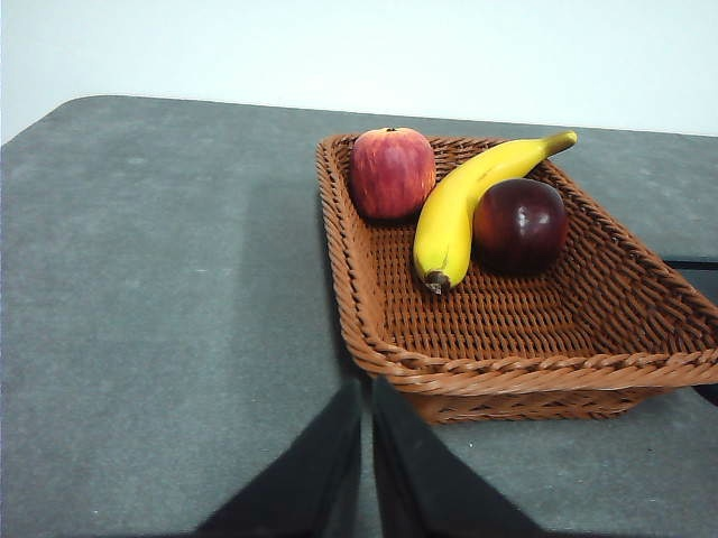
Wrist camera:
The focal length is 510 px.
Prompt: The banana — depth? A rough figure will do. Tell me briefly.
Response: In this image, the depth of the banana is roughly 367mm.

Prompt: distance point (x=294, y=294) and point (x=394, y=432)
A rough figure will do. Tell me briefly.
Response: From point (x=294, y=294) to point (x=394, y=432) it is 255mm.

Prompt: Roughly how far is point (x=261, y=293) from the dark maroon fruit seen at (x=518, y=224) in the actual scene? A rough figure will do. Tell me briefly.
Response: The 3D distance between point (x=261, y=293) and the dark maroon fruit seen at (x=518, y=224) comes to 176mm.

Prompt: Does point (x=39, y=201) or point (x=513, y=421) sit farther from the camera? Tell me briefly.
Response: Between point (x=39, y=201) and point (x=513, y=421), the greater distance from the camera belongs to point (x=39, y=201).

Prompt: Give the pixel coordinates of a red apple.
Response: (x=392, y=170)

